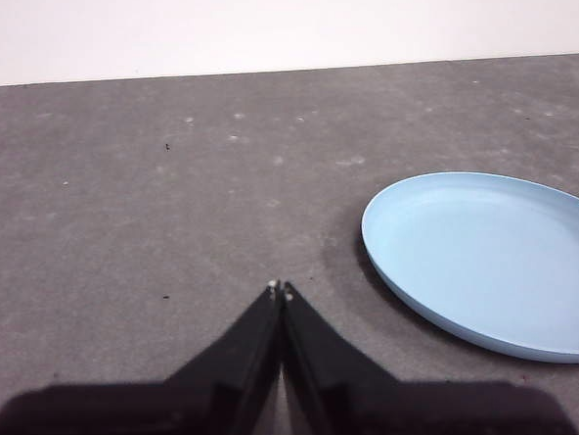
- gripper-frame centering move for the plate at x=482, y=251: 6 inches right, 3 inches down
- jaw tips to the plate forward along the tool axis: 8 inches
